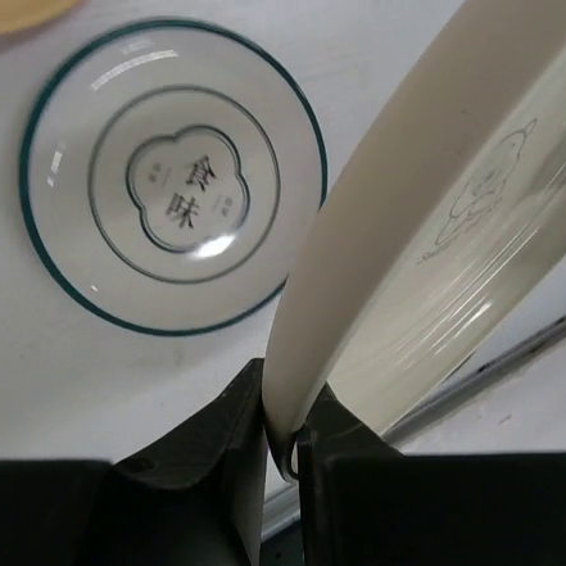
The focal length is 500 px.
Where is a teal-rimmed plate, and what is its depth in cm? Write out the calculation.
Position in the image: (175, 170)
Endpoints: (102, 317), (233, 33)
Apparent size = √((233 − 102)² + (317 − 33)²) = 313 px
Actual size ≈ 17.9 cm
Distance = focal length × actual size / apparent size = 500 × 17.9 / 313 = 28.6 cm
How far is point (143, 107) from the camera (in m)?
0.273
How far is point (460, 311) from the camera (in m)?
0.216
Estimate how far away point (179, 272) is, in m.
0.317
